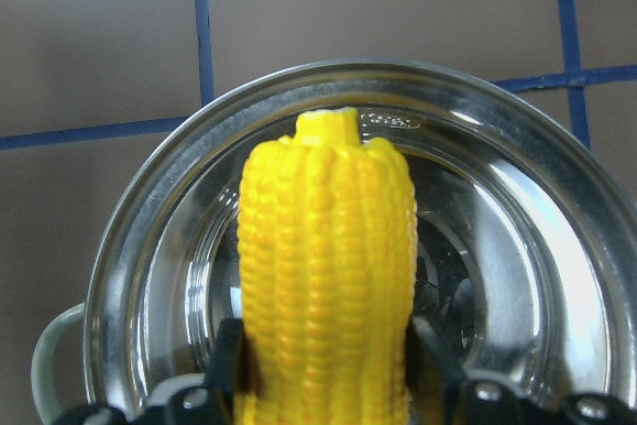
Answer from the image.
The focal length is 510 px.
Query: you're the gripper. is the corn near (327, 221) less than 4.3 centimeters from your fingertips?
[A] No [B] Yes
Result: A
